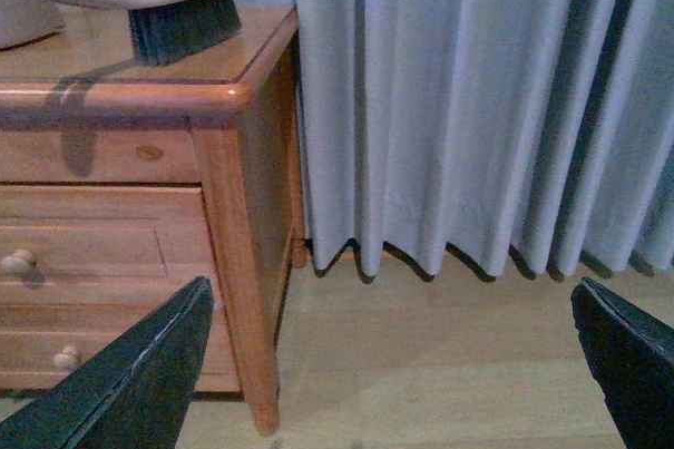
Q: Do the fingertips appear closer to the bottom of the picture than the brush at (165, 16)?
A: yes
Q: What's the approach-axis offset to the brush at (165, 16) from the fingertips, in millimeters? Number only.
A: 350
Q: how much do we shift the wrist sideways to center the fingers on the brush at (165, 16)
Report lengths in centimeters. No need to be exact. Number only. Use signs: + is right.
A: -18
